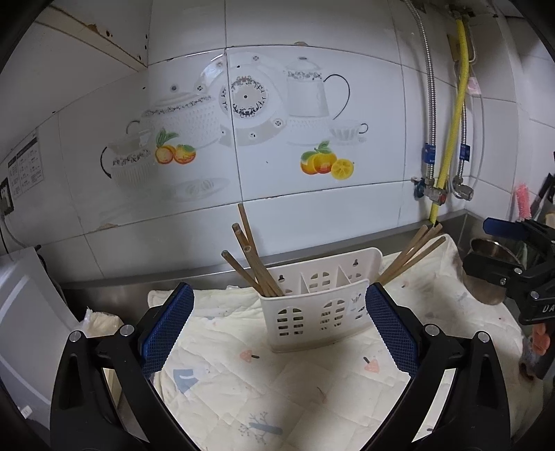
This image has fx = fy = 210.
**If I'm looking through this camera, how far away is the spot at pixel (264, 240)?**
Approx. 0.378 m.

**Is the spot at pixel (391, 326) farther from the camera than the white perforated plastic utensil caddy at (317, 305)? Yes or no?**
No.

**Estimate depth: the cream quilted cloth mat at (277, 381).**
Approx. 0.264 m.

